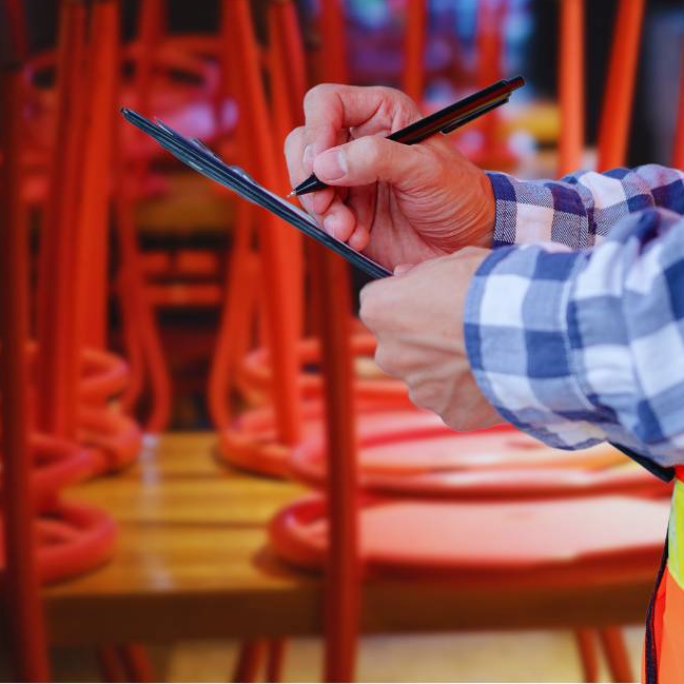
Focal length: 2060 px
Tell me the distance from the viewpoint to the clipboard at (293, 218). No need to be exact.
94 cm, roughly.

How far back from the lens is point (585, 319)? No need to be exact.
Close to 86 cm.

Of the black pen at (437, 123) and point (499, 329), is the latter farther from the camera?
no

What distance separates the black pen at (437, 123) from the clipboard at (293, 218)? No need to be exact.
About 12 cm, straight-line.

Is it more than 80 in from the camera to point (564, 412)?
no

